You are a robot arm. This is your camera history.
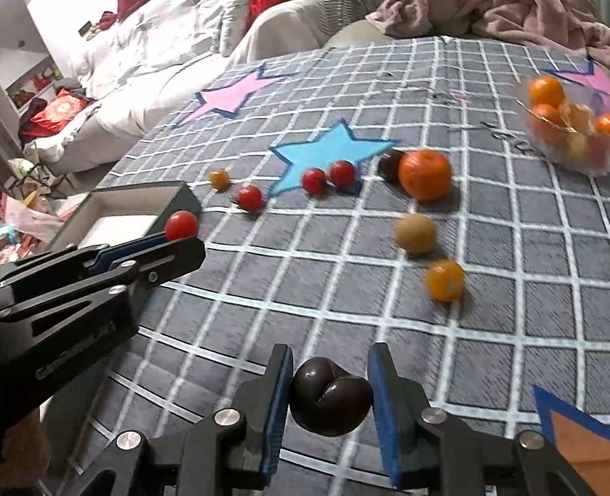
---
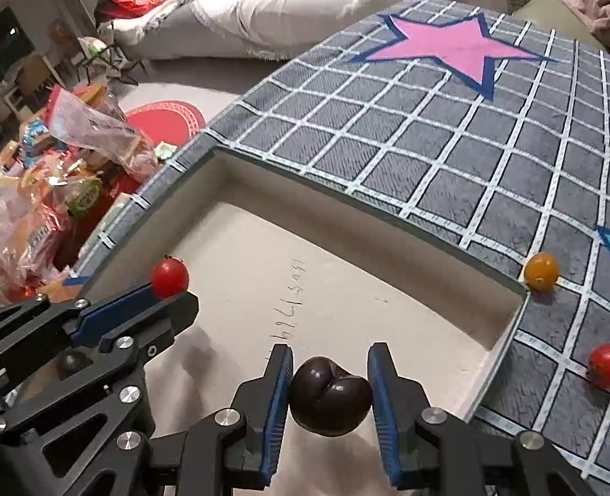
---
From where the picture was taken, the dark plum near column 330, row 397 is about 96 millimeters away.
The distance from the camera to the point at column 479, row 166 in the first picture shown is 237 millimeters.
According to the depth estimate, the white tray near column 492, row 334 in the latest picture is 132 millimeters from the camera.
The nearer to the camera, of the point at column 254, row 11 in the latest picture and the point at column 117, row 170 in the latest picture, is the point at column 117, row 170 in the latest picture.
